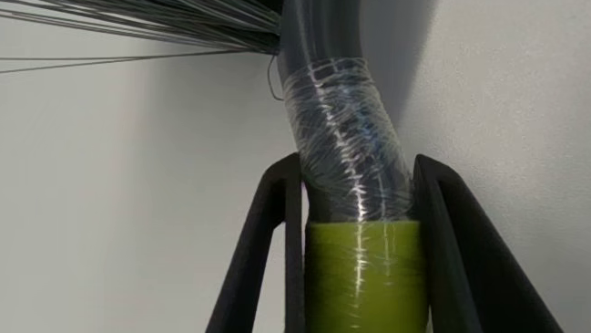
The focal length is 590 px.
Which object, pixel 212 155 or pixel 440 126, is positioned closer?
pixel 440 126

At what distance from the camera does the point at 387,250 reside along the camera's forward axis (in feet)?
0.344

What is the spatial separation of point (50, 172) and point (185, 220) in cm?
5.9

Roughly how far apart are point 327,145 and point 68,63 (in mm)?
129

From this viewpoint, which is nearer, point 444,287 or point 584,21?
point 444,287

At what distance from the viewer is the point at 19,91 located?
0.215 meters

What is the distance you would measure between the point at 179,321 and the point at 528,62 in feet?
0.400

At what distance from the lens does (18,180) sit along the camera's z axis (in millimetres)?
212

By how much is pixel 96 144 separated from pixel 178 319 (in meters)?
0.064

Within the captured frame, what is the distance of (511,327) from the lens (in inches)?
3.43

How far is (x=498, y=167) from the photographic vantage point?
0.140 meters

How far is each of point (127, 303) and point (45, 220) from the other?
45 mm

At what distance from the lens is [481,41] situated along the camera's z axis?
5.69 inches

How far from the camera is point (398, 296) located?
10.3cm

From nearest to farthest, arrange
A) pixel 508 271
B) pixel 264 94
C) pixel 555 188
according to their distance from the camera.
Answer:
pixel 508 271, pixel 555 188, pixel 264 94

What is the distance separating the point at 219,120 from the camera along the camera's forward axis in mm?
177

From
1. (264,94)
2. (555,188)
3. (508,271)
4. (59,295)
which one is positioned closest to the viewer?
(508,271)

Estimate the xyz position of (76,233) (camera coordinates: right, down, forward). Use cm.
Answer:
(-7.3, 2.3, 19.9)

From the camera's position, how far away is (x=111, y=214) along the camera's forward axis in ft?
0.631

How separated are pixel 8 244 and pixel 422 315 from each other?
0.542 feet

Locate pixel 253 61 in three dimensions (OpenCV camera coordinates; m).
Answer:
(-0.012, -0.030, 0.174)

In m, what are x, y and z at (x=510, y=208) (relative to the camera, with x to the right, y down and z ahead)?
(0.051, 0.010, 0.138)

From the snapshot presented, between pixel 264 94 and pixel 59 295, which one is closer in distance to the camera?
pixel 264 94
